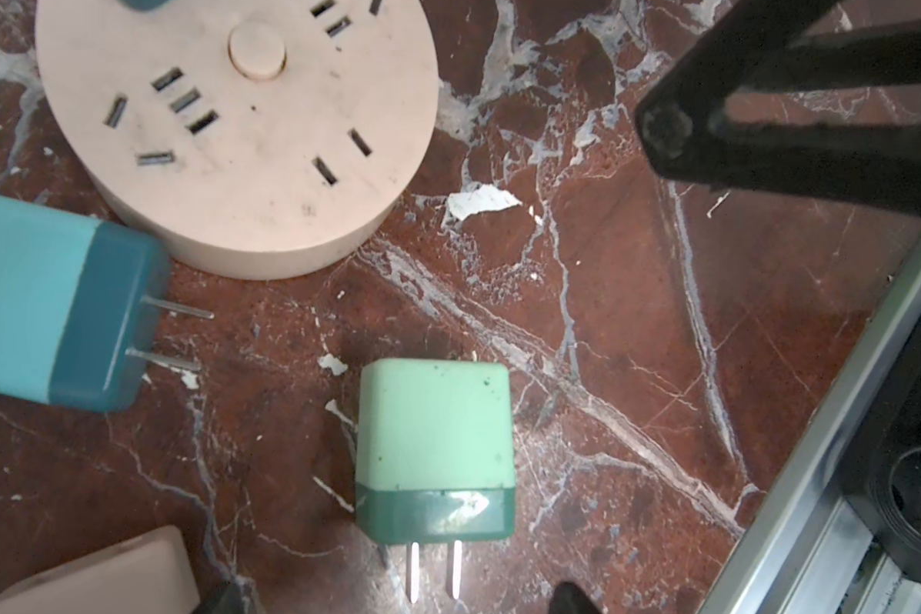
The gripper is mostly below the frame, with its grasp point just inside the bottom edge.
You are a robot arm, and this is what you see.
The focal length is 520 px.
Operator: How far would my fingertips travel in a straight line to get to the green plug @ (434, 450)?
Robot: Around 4.5 cm
